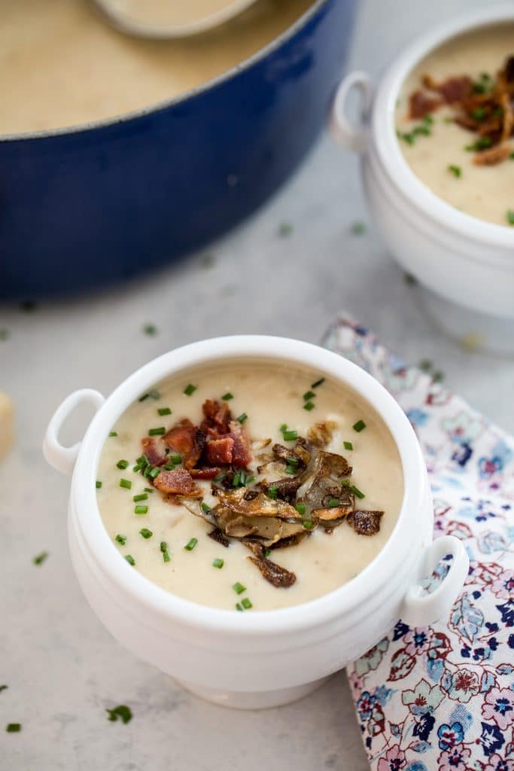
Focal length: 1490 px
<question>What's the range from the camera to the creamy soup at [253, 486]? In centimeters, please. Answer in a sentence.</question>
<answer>The creamy soup at [253, 486] is at a depth of 53.6cm.</answer>
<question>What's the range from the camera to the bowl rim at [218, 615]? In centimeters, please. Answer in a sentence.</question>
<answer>The bowl rim at [218, 615] is at a depth of 48.8cm.</answer>
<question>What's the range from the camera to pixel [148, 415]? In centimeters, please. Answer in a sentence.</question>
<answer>Pixel [148, 415] is at a depth of 55.3cm.</answer>
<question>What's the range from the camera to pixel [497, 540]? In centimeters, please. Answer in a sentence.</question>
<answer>Pixel [497, 540] is at a depth of 57.5cm.</answer>
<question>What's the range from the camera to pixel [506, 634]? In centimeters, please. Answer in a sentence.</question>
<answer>Pixel [506, 634] is at a depth of 54.7cm.</answer>
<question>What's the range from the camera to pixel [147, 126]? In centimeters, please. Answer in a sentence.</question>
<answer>Pixel [147, 126] is at a depth of 62.7cm.</answer>
